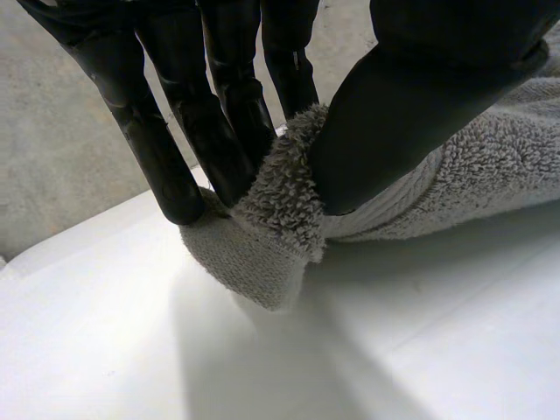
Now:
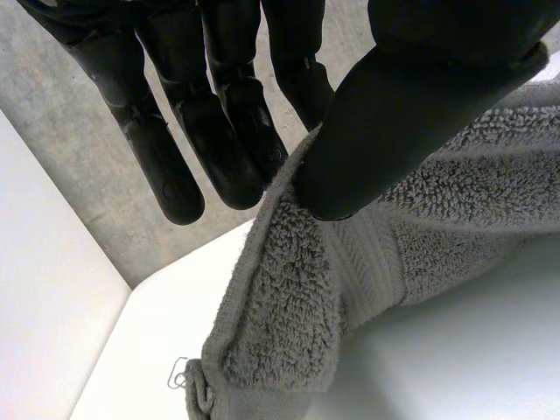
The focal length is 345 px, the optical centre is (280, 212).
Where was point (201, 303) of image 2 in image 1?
[70, 277]
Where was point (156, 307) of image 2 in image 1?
[25, 282]
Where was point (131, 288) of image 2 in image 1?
[6, 260]
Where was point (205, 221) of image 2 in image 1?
[94, 191]
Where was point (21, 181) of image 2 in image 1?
out of view
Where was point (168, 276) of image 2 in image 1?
[48, 249]
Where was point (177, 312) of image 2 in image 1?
[43, 287]
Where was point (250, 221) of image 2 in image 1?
[145, 193]
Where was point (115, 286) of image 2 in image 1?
out of view
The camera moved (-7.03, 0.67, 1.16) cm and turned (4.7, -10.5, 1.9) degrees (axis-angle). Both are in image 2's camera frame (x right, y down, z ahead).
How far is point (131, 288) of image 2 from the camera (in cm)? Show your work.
Same point in image 1: (6, 260)
Lens distortion: small
Without the rotation = (6, 260) rotated by (-4.7, 10.5, -1.9) degrees = (96, 289)
Disparity in x = 96 - 131 = -35 px
Pixels from centre = 96 - 280 = -184 px
Depth = (focal length × move right - pixels from centre × move ahead) / disparity = (345 × (-7.03) - (-184) × 1.16) / (-35) = (-2425.35 - (-213.44)) / (-35) = -2211.91 / (-35) = 63.2 cm
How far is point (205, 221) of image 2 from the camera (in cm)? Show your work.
Same point in image 1: (94, 191)
Lens distortion: small
Without the rotation = (94, 191) rotated by (-4.7, 10.5, -1.9) degrees = (169, 225)
Disparity in x = 169 - 205 = -36 px
Pixels from centre = 169 - 280 = -111 px
Depth = (focal length × move right - pixels from centre × move ahead) / disparity = (345 × (-7.03) - (-111) × 1.16) / (-36) = (-2425.35 - (-128.76)) / (-36) = -2296.59 / (-36) = 63.8 cm
